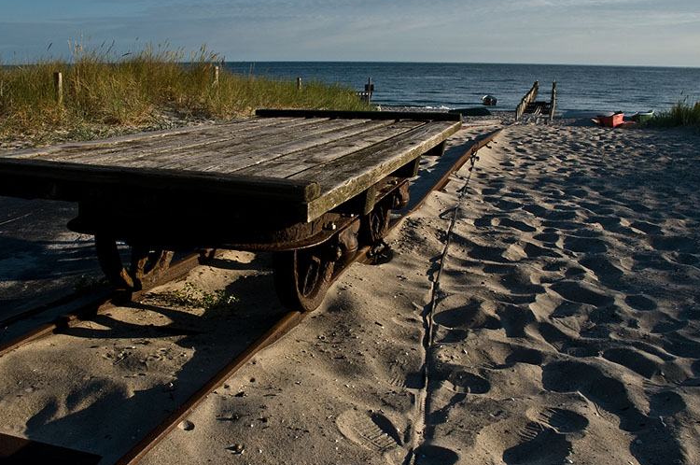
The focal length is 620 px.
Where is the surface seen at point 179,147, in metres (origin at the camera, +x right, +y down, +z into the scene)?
(-0.92, -0.46, 3.30)

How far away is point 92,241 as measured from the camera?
5249 millimetres

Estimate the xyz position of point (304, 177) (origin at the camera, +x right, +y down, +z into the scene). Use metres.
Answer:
(-0.18, -0.21, 2.38)

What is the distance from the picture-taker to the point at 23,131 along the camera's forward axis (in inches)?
372

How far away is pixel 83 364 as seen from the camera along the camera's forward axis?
9.41 feet

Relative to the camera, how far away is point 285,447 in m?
2.34

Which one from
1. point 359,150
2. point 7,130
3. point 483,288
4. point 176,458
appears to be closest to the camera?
point 176,458

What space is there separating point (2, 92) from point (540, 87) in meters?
68.9

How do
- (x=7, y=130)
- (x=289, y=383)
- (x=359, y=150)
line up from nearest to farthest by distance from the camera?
(x=289, y=383) < (x=359, y=150) < (x=7, y=130)

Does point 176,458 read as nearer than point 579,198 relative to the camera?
Yes

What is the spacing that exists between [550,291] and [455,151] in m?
7.67

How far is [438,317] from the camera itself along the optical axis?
374cm

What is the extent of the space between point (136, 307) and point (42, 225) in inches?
105

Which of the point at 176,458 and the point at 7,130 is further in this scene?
the point at 7,130

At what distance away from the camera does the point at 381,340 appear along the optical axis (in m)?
3.37

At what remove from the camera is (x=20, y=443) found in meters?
2.29

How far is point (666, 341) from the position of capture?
3478mm

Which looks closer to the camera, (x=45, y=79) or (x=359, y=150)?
(x=359, y=150)

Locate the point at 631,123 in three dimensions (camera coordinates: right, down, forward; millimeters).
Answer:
(8035, -3121, 18317)

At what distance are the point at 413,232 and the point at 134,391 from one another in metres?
3.23

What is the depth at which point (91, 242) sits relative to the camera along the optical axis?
5238 mm

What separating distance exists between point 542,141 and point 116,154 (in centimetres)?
1164

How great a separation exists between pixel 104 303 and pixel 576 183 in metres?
6.42
